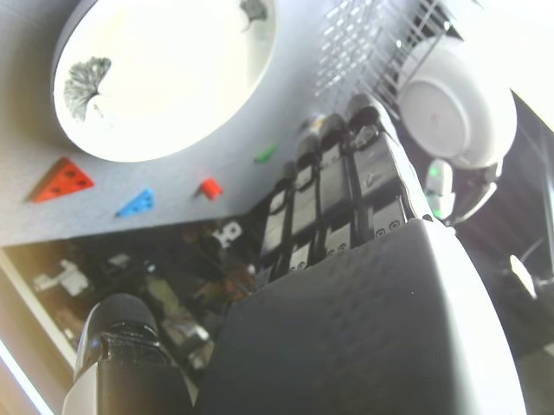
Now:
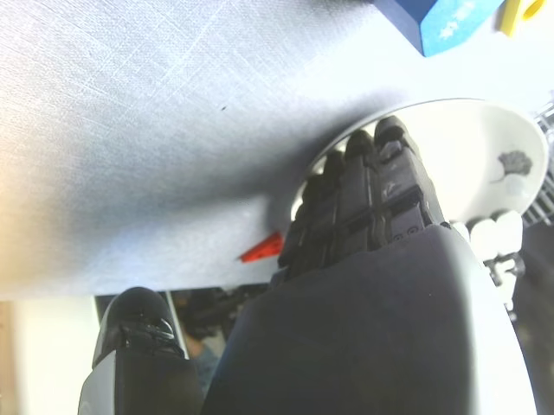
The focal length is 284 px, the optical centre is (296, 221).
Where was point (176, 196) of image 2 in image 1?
out of view
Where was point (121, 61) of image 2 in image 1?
out of view
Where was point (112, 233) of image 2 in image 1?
out of view
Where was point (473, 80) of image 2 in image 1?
out of view
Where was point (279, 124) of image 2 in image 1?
out of view
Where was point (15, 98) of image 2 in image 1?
out of view
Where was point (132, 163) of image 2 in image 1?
out of view
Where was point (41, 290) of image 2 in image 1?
out of view
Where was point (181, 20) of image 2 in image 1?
out of view
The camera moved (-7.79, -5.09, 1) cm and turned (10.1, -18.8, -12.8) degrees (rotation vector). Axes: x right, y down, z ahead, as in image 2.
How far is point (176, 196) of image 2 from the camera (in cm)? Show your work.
Match in image 1: out of view, so can't triangulate
Estimated depth ≈ 16.0 cm
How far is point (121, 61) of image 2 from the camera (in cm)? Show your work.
Match in image 1: out of view, so can't triangulate
Estimated depth ≈ 8.4 cm
